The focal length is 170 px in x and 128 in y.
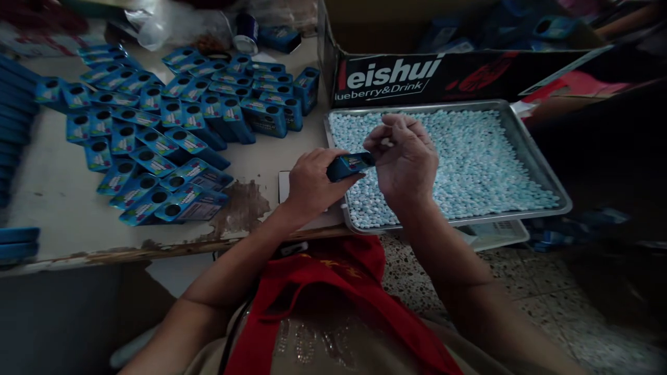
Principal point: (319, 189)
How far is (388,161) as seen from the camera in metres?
0.232

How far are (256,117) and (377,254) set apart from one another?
51.6 centimetres

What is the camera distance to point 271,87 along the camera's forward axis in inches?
13.56

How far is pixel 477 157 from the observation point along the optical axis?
0.410 metres

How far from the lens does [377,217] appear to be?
13.54 inches

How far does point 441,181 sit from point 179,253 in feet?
1.906

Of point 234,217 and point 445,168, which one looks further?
point 445,168

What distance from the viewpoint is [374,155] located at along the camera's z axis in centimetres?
26.2

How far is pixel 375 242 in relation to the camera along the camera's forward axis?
0.453m

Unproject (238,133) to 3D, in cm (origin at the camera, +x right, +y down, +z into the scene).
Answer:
(-17.2, -15.6, 35.2)

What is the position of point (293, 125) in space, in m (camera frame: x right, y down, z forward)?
(-0.064, -0.203, 0.397)

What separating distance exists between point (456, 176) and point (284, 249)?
0.477 meters

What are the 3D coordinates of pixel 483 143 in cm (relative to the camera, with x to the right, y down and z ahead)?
(42.3, -15.7, 43.1)

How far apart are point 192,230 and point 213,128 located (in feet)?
0.915

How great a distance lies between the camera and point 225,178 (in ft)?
1.150

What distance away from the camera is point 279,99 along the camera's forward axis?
1.109ft

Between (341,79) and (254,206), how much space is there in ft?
1.265

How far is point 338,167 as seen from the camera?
23.4cm

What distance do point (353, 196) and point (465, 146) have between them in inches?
13.51
